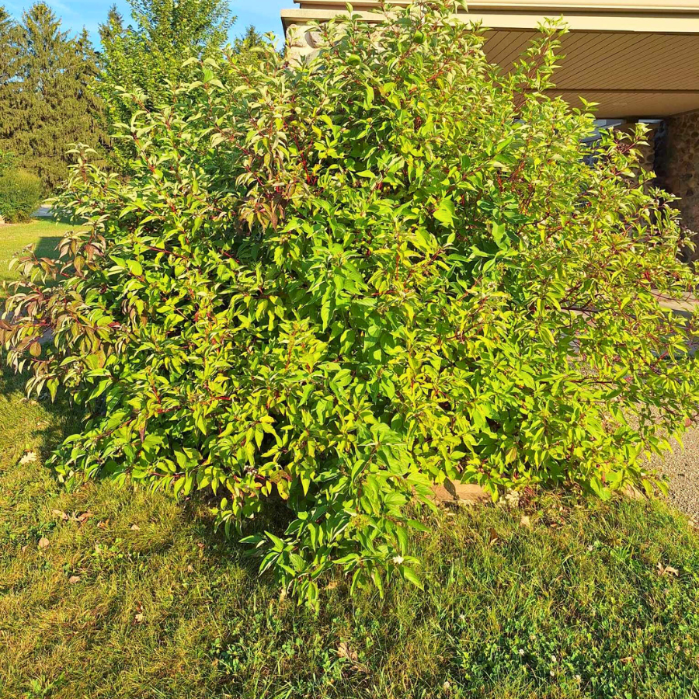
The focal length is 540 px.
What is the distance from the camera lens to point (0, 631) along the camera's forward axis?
201 centimetres

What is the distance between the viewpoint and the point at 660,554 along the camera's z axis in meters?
2.29

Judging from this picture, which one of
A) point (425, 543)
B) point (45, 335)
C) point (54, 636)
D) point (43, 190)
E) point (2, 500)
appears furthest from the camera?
point (43, 190)

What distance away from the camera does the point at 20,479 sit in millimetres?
3033

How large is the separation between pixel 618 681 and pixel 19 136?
32.8 meters

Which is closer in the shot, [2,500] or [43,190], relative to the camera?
[2,500]

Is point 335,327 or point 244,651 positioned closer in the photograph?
point 244,651

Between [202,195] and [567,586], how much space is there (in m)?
2.27

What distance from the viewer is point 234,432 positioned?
2.41 meters

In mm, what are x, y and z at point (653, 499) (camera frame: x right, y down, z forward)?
(1554, 764, 2740)

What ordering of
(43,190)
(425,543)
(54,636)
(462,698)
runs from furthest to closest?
(43,190) > (425,543) > (54,636) > (462,698)

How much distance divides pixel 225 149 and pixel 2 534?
7.03 ft

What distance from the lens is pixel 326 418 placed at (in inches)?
88.0

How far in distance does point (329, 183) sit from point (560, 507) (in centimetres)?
192

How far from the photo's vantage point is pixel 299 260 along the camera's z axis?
7.32ft

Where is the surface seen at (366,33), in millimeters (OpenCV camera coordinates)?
(75, -1424, 2412)

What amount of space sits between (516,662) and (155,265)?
2.11 m

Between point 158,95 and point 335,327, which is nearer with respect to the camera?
point 335,327

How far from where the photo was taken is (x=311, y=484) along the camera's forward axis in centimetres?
254

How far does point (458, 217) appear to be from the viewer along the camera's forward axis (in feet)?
8.41

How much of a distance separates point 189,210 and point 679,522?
269cm

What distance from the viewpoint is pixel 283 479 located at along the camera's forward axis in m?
2.33

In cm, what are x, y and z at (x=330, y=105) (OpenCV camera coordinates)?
(-8, -109, 239)
